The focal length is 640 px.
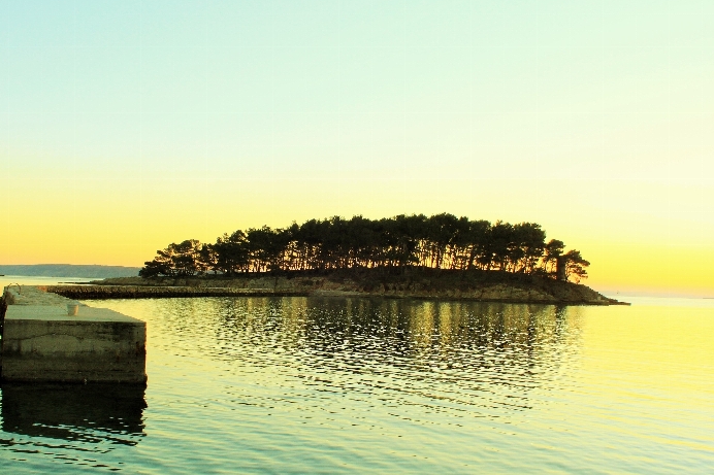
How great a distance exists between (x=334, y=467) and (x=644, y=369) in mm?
34141

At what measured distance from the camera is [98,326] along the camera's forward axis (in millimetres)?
26575

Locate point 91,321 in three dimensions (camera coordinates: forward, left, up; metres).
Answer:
(26.46, 11.40, -3.64)

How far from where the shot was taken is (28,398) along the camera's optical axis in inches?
911

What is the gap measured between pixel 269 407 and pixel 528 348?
34.8 meters

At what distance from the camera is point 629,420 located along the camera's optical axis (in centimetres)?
2611

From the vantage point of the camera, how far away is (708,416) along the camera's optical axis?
28.3 m

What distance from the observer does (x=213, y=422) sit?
67.7ft

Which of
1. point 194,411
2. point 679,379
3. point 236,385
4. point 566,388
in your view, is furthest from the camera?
point 679,379

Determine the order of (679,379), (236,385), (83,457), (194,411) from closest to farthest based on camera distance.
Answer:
(83,457) → (194,411) → (236,385) → (679,379)

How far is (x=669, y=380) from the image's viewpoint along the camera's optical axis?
39.1m

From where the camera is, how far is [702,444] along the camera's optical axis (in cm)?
2268

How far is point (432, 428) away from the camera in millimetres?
22104

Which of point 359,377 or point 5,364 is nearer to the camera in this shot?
point 5,364

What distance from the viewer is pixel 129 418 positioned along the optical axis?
68.0 ft

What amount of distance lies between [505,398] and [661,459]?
9.48 m

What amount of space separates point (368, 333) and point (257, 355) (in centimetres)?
2128

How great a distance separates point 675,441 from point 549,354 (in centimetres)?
2728

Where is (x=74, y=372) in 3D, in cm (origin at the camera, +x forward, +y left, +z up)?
(2594, 1190, -572)

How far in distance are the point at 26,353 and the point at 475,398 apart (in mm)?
19404

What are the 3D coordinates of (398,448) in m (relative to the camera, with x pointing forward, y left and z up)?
(18.89, -1.21, -6.25)

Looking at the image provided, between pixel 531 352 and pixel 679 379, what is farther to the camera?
pixel 531 352

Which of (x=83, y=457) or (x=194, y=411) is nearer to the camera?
(x=83, y=457)
